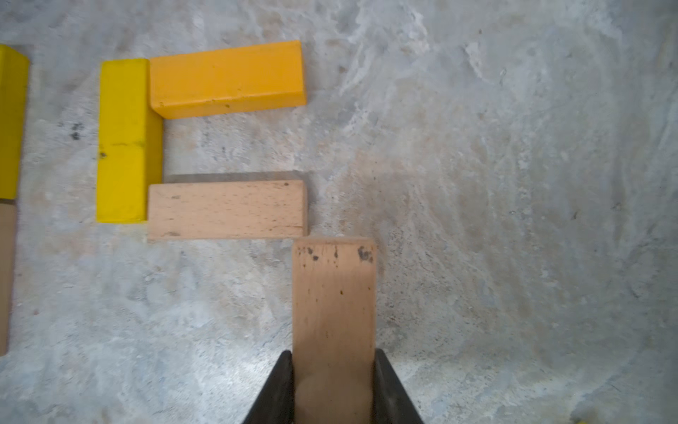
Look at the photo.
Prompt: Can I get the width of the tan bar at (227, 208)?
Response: 30 millimetres.

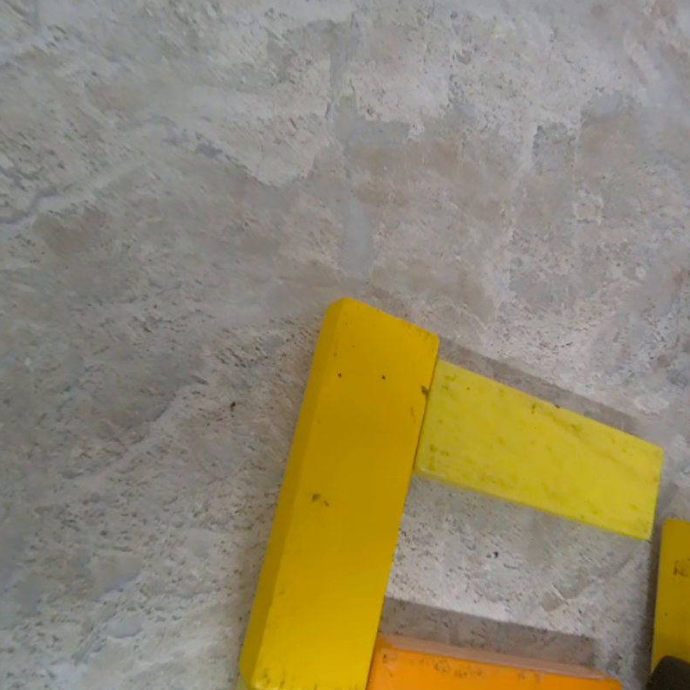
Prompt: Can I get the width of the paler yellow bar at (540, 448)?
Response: 28 millimetres.

